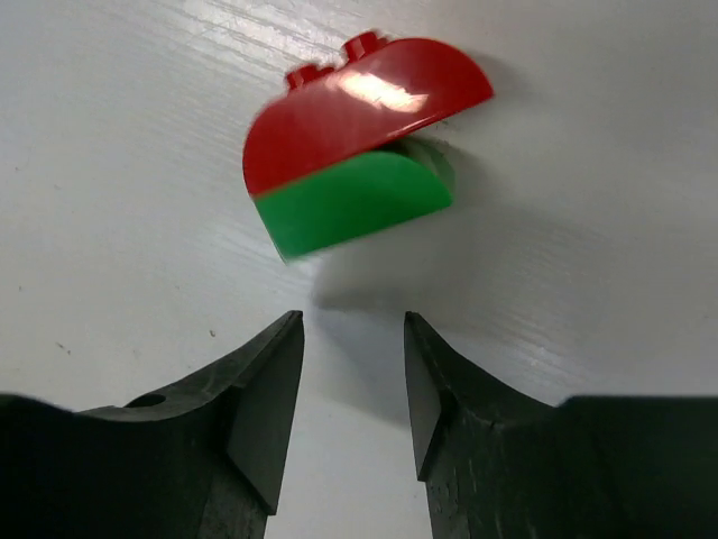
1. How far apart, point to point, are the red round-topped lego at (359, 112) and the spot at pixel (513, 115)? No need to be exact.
around 45 mm
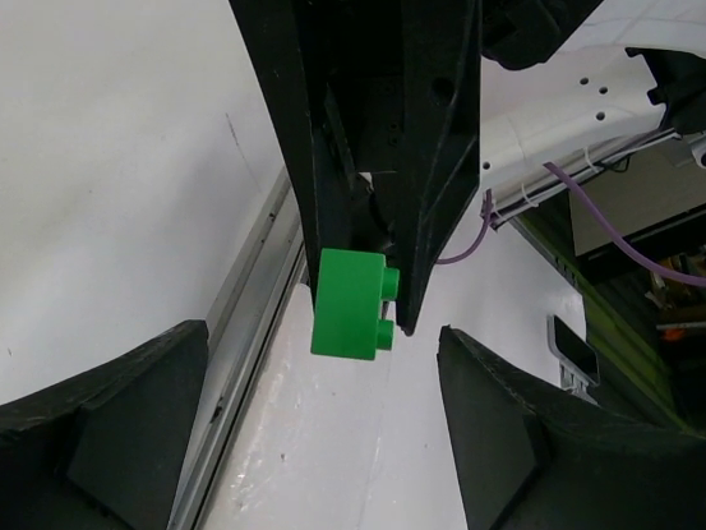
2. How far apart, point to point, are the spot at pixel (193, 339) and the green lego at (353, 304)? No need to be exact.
around 47 mm
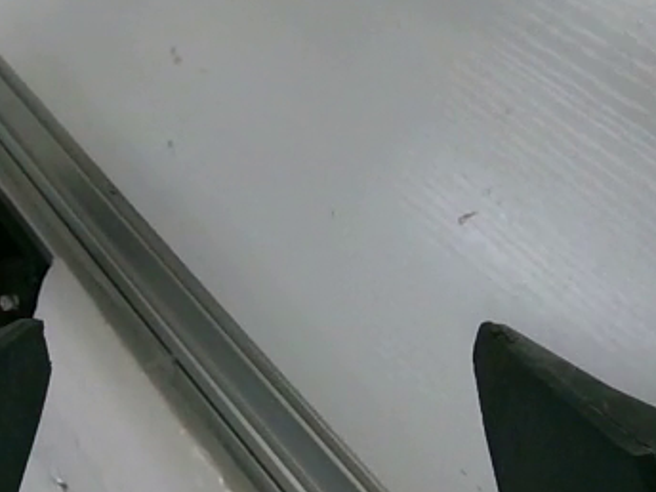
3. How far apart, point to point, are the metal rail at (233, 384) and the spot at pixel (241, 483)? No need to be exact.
around 46 mm
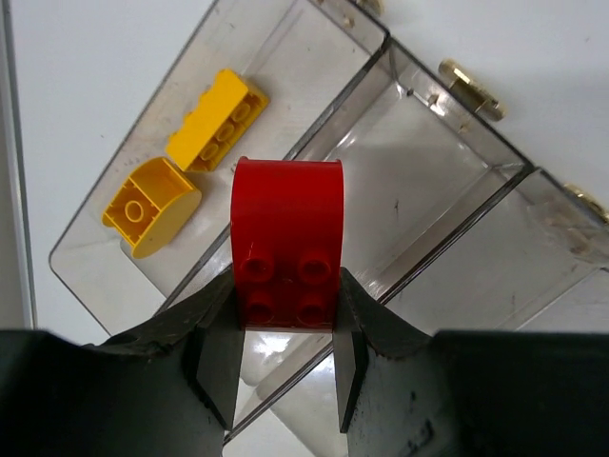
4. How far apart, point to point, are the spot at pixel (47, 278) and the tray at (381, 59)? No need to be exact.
around 316 mm
